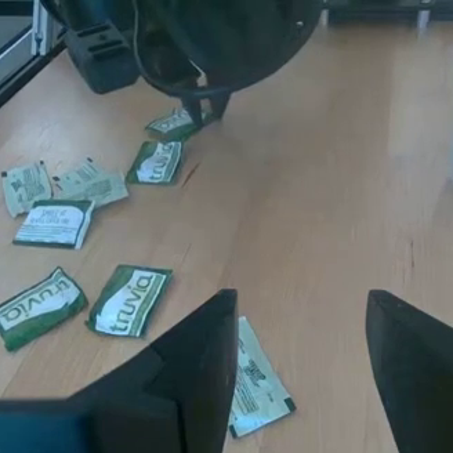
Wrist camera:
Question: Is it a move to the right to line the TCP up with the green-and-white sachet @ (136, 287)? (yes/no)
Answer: no

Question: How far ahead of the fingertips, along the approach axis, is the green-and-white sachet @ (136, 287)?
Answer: 15.2 centimetres

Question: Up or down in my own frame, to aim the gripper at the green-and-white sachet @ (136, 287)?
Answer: down

